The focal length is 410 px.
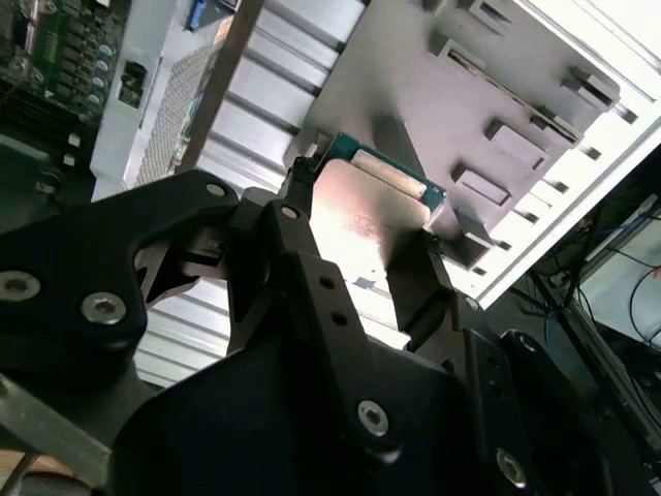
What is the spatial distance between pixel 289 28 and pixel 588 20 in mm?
231

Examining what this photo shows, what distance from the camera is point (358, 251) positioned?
155 millimetres

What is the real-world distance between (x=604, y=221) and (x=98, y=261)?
1544mm

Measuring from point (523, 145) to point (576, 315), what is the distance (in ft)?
3.299

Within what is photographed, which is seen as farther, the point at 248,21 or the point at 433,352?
the point at 248,21

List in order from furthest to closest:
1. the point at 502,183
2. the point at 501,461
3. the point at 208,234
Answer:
the point at 502,183
the point at 208,234
the point at 501,461

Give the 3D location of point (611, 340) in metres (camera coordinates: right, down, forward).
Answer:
(1.143, 0.381, 1.635)

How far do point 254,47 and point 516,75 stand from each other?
0.214 meters

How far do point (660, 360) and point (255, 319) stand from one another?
2.161m

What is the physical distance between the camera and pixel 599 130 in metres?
0.364

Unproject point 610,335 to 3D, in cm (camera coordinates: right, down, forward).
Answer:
(112.2, 35.5, 161.2)

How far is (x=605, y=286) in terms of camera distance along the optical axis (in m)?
1.384

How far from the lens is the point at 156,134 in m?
0.232

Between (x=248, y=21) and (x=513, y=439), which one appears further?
(x=248, y=21)

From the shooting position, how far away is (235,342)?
0.328 ft

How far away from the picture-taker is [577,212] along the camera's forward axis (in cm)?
41.1

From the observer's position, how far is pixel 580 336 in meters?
1.090

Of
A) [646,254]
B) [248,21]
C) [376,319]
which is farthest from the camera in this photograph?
[646,254]

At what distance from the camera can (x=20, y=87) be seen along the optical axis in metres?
0.323

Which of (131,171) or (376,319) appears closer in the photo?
(131,171)

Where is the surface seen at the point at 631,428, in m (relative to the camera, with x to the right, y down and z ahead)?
(0.687, 0.414, 0.919)

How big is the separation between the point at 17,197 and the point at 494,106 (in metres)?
0.386

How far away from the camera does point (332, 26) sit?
318 millimetres
